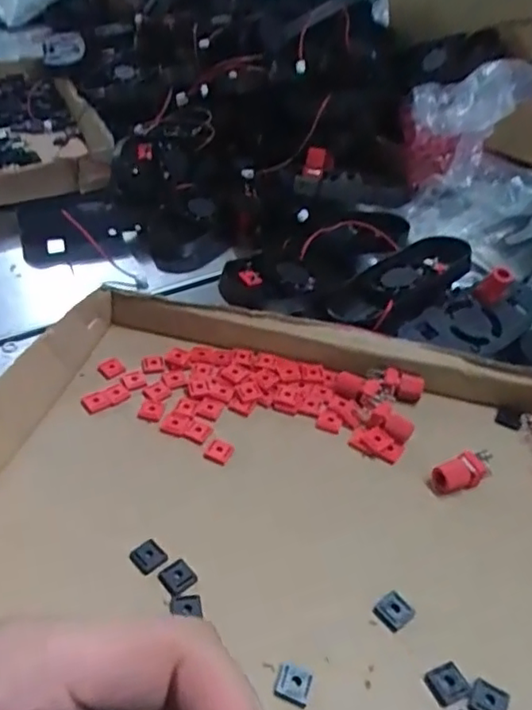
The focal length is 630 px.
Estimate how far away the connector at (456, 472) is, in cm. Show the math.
Edge pixels: (431, 488), (491, 456)
Actual size ~ 3.6 cm
Size in pixels = sqrt((491 - 431)**2 + (488 - 456)**2) = 68 px
Depth = focal length * actual size / size in pixels = 630 * 3.6 / 68 = 33.4 cm
